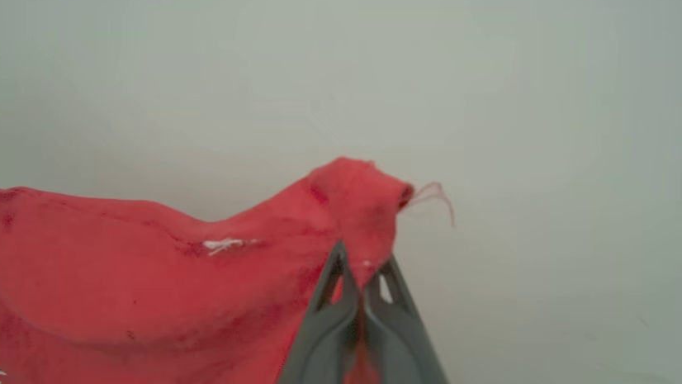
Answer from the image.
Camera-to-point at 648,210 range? Roughly 22.9cm
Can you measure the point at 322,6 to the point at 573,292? Roughly 24.5cm
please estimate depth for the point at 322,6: Roughly 24.0cm
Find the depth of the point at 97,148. Roughly 33.6cm
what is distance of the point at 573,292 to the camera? Roughly 26.4cm
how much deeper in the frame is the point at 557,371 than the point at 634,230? Roughly 5.7cm
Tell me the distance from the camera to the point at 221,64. Roughly 27.4cm
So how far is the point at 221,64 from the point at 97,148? Roughly 14.4cm
